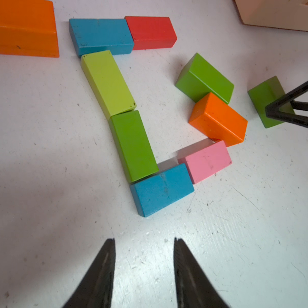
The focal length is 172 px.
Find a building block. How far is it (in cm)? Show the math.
Location: (133, 143)
Opposite edges: (121, 113), (143, 177)
Size in pixels = sqrt((143 - 121)^2 + (177 - 113)^2) = 68 px
True size: about 6.0 cm
Depth = focal length * true size / size in pixels = 172 * 6.0 / 68 = 15.2 cm
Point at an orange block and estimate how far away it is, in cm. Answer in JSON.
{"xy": [219, 117], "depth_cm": 18.8}
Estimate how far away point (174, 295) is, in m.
0.160
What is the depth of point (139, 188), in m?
0.155
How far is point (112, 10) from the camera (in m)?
0.200
